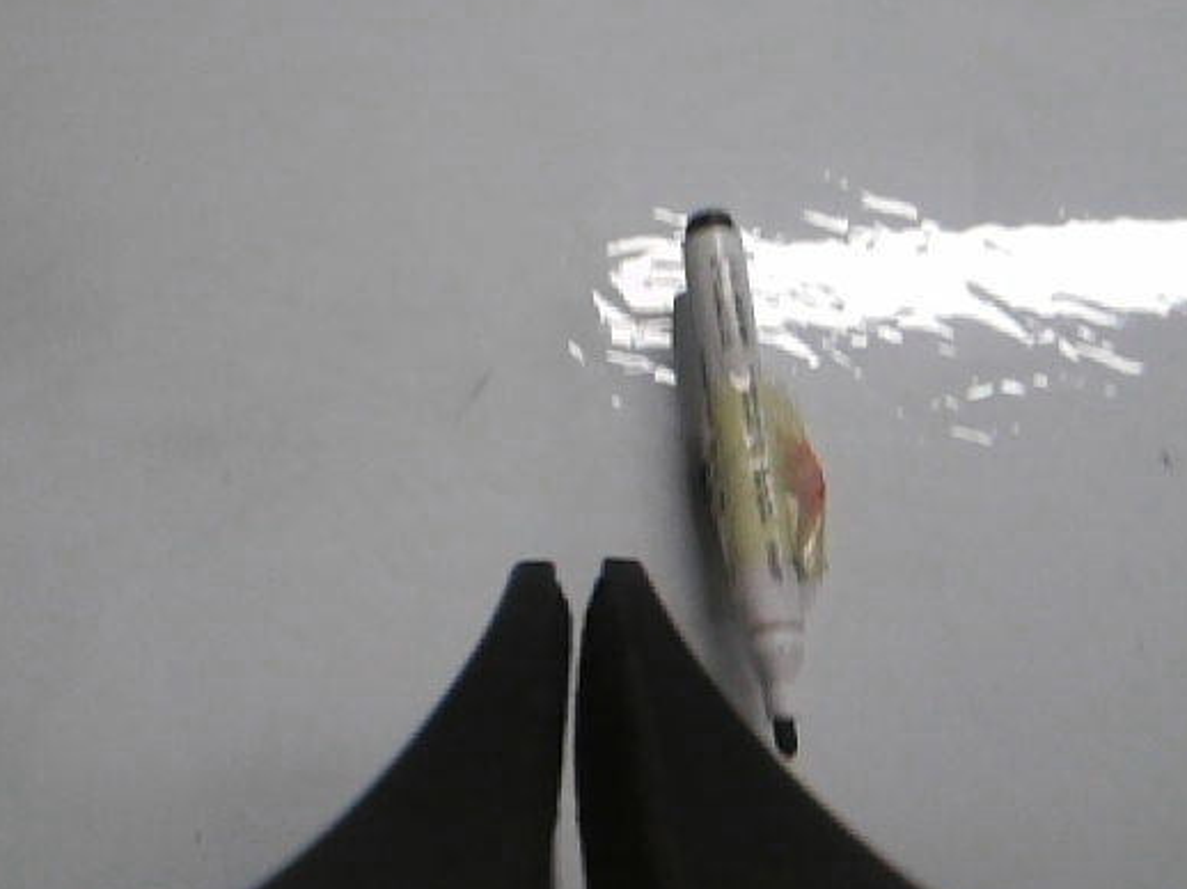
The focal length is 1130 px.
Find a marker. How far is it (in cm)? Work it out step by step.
Pixel: (766, 482)
Endpoints: (697, 214), (804, 641)
Apparent span = √((804 - 697)² + (641 - 214)²) = 440 px
Real span ≈ 11.0 cm
Distance = focal length × real span / apparent span = 1130 × 11.0 / 440 = 28.2 cm
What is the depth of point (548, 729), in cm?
8.3
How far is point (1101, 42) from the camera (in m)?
0.355
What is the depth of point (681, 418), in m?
0.299
